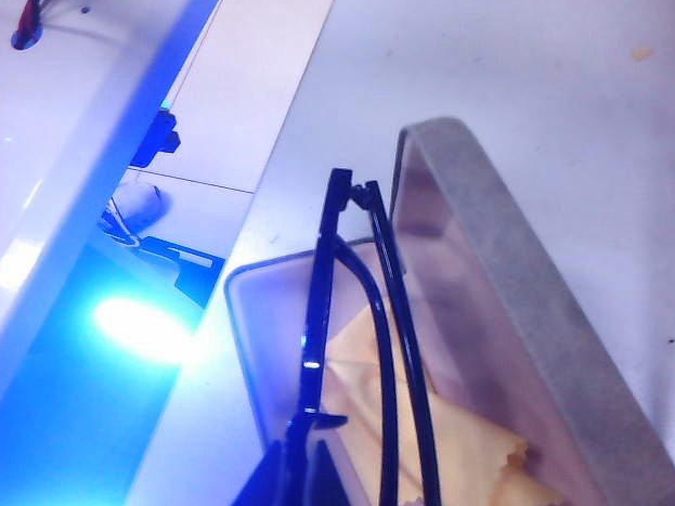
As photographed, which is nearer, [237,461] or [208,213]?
[237,461]

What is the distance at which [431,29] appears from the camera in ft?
0.783

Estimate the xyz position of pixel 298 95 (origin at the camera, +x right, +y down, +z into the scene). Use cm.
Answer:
(-1.9, -7.7, 24.1)

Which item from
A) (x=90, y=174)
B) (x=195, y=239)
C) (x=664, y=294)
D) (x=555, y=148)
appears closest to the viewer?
(x=664, y=294)

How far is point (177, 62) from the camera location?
0.289 m

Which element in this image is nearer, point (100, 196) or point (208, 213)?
point (100, 196)

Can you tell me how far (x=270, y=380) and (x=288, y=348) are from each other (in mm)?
14

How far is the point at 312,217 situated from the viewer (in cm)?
21.5

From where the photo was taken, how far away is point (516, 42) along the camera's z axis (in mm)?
226

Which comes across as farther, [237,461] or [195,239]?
[195,239]

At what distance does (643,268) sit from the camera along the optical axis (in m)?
0.177

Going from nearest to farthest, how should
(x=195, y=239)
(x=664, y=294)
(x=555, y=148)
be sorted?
(x=664, y=294) → (x=555, y=148) → (x=195, y=239)

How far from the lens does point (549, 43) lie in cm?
22.2

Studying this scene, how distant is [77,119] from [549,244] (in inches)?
9.45

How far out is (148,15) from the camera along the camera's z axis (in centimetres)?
28.5

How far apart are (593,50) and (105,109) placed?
23.9 centimetres

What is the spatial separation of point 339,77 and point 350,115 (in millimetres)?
24

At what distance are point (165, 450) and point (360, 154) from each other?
0.145 m

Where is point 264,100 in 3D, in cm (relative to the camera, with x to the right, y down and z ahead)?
(-18.8, -39.5, 128.1)

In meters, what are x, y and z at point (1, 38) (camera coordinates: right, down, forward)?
(-0.201, -0.128, 0.296)

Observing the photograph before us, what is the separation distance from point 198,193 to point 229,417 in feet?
3.571

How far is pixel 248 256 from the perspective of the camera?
0.214 m

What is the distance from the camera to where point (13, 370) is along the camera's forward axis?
0.761 feet
